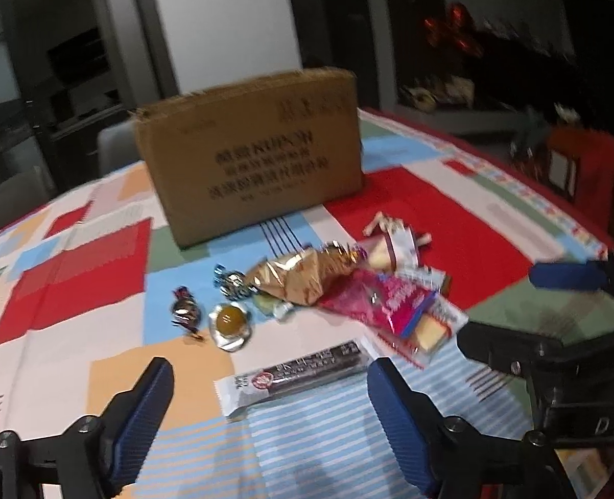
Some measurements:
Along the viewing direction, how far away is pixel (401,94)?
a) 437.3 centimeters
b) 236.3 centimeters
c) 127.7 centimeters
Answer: b
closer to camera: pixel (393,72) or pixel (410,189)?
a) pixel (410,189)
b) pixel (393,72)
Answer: a
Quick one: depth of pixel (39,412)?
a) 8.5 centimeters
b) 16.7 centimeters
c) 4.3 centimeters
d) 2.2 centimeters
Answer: b
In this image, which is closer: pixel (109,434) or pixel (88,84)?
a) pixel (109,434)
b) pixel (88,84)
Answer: a
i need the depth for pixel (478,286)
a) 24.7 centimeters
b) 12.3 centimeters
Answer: a
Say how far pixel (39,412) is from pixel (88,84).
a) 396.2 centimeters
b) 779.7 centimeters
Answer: a
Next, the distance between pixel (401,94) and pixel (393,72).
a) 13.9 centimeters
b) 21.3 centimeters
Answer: b
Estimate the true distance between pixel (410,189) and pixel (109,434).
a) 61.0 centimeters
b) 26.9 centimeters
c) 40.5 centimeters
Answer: c
